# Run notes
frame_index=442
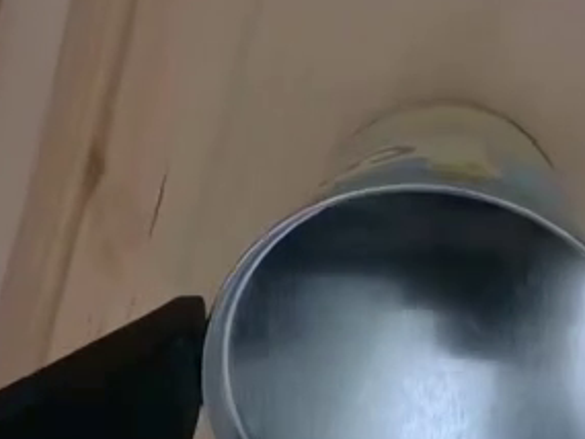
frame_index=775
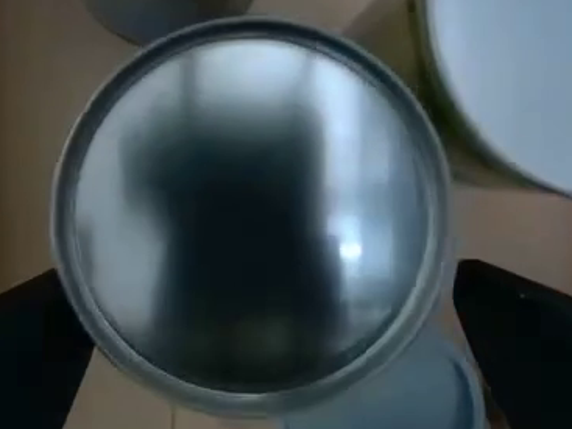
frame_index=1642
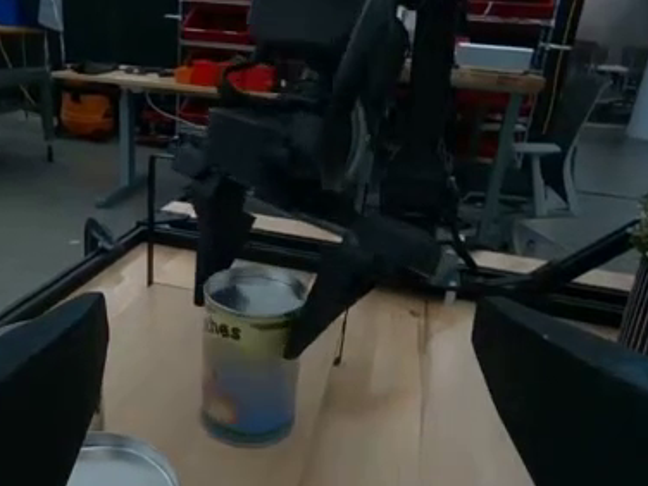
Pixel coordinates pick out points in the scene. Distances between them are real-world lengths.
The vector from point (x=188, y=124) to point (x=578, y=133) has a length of 2387 mm.
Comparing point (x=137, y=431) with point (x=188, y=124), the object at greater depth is point (x=188, y=124).
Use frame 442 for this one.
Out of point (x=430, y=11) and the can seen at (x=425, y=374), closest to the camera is the can seen at (x=425, y=374).
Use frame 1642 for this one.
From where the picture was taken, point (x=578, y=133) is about 3172 mm away.
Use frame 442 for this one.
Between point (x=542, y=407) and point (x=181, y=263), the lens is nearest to point (x=542, y=407).
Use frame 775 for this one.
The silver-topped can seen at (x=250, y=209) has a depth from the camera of 76 mm.
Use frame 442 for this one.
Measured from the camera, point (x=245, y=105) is 203 mm away.
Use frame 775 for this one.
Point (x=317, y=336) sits 78 mm from the camera.
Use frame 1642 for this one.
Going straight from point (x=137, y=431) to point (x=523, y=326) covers 336 mm.
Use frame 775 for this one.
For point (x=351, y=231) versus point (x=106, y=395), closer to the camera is point (x=351, y=231).
